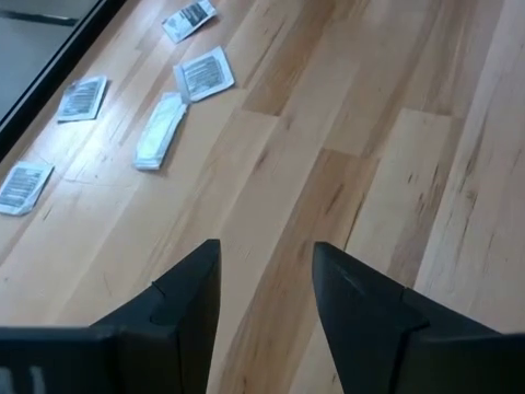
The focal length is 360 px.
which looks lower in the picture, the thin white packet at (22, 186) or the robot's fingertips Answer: the robot's fingertips
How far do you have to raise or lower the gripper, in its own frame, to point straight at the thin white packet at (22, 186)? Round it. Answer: 5 cm down
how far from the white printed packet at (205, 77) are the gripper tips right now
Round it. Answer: 27 cm
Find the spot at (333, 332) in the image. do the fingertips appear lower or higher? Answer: higher
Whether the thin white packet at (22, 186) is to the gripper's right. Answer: no
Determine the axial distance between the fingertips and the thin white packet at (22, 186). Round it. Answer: 23 cm
